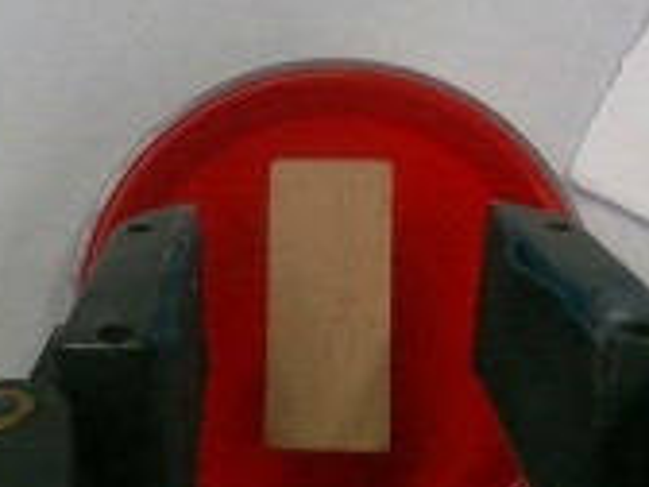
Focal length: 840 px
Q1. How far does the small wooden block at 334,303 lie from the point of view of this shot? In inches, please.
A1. 3.8 inches.

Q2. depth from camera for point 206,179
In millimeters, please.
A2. 130 millimeters.

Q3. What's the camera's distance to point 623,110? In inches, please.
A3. 5.6 inches.

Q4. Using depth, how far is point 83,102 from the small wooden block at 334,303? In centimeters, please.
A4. 7.1 centimeters.

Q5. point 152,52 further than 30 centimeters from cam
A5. No.

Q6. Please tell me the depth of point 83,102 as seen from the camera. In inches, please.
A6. 5.7 inches.

